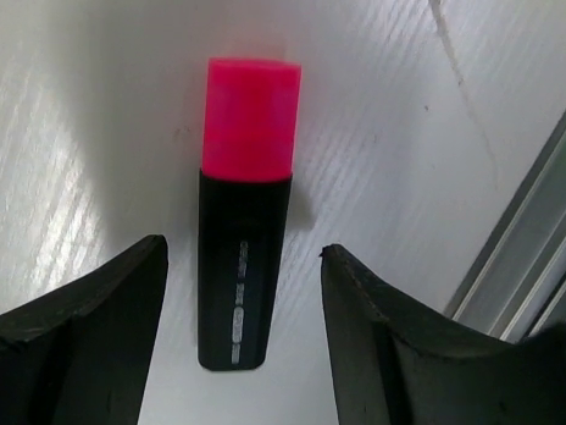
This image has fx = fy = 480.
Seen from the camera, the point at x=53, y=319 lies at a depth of 81 millimetres.
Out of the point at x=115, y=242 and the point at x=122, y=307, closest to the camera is the point at x=122, y=307.
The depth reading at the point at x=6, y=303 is 154 millimetres.
